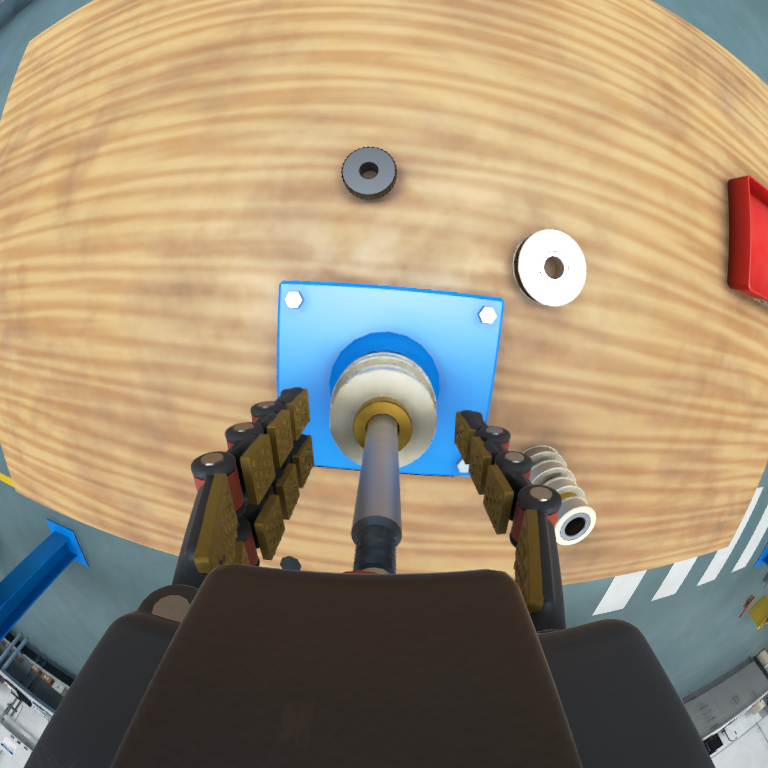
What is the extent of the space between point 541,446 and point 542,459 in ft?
0.049

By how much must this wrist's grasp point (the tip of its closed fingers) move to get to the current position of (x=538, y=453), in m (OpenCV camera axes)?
(0.133, 0.032, 0.114)

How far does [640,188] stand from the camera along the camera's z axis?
0.230 meters

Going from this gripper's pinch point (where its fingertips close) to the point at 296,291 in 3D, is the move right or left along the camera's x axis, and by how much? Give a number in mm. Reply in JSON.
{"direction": "left", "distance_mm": 62}

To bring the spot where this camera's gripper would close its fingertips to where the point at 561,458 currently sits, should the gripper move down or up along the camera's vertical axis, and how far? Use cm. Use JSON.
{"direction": "down", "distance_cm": 3.8}

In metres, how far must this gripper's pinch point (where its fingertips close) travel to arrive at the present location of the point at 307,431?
0.129

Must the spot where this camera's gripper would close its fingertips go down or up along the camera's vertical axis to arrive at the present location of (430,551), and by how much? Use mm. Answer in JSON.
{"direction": "down", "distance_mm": 141}

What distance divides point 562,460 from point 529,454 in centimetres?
3.2

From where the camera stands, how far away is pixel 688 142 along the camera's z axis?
0.683 feet

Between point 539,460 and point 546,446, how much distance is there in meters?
0.019

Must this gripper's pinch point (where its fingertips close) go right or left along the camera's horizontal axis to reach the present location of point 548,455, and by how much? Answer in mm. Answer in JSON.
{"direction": "right", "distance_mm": 143}

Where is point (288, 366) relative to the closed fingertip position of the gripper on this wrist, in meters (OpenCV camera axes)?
(-0.072, -0.041, 0.099)

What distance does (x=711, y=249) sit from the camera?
238 millimetres

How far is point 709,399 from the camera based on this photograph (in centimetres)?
28.1

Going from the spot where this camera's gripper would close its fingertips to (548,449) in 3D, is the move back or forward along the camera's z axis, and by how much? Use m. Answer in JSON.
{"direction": "forward", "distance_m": 0.121}

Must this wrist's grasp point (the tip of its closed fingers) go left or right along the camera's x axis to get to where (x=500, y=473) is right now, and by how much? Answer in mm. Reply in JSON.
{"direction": "right", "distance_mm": 42}

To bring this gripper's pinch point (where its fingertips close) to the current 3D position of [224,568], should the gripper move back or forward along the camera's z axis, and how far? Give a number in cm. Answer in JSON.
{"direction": "back", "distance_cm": 13.7}

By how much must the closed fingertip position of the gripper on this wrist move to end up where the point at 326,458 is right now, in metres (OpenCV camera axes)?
(-0.047, 0.034, 0.119)

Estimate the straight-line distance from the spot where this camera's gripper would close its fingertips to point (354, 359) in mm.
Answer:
89

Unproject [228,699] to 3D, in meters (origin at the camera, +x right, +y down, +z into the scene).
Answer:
(-0.011, 0.022, 0.016)
